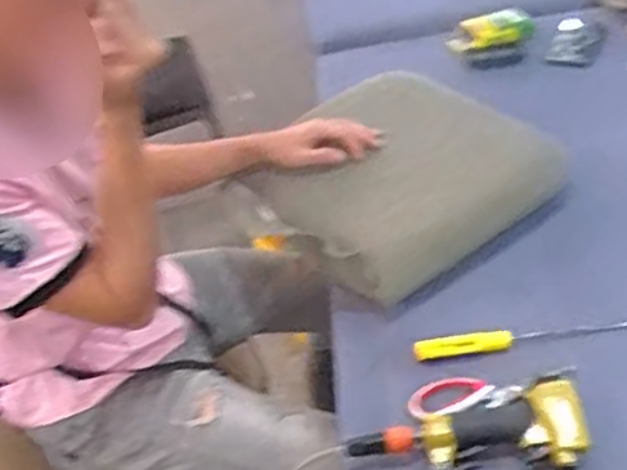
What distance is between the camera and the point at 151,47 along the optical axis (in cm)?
87.8

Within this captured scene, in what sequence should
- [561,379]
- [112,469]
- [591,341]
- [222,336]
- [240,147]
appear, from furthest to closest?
[222,336]
[240,147]
[112,469]
[591,341]
[561,379]

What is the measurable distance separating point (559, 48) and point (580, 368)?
800 millimetres

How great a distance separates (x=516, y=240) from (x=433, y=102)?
1.043 feet

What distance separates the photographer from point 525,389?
0.884 meters

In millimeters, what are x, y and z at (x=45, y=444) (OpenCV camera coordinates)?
(-382, 302, 1172)

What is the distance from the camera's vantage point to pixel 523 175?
1.160 meters

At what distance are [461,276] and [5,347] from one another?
605 millimetres

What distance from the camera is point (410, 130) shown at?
1267 millimetres

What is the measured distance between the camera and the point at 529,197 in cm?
113.4

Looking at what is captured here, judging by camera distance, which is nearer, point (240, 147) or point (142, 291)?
point (142, 291)

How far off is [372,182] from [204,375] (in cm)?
37.0

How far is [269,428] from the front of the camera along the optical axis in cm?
107.0

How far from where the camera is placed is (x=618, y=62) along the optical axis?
4.717ft

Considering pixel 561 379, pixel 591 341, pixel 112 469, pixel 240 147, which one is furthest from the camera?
pixel 240 147

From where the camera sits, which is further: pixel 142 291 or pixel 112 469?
pixel 112 469

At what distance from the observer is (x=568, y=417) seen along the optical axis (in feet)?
2.715

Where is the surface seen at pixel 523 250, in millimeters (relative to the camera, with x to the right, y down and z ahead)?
(302, 22, 1125)

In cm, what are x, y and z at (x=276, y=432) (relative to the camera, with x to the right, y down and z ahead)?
(-4.8, 26.4, 106.9)

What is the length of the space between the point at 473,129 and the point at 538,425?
0.565 meters

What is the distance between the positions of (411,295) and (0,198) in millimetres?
506

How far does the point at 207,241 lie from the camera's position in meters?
1.380

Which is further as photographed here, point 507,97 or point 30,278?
point 507,97
